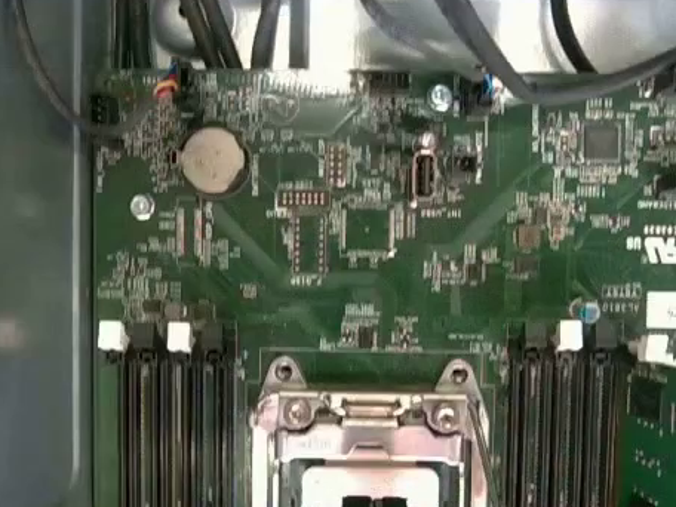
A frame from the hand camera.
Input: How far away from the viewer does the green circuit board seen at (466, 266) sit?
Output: I'd estimate 7.4 inches.
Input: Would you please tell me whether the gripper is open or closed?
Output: I'm unable to say whether it is open or closed, because what can be seen of it at the bottom edge isn't clear enough.
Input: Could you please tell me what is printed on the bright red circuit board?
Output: The circuit board is actually green rather than red, and it has small white markings printed on it.
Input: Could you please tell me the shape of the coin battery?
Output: Round and flat
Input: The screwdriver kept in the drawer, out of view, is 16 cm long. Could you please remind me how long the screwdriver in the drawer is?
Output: The screwdriver in the drawer is 16 cm long.
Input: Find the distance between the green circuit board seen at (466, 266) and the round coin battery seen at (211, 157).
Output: They're about 3.4 inches apart.
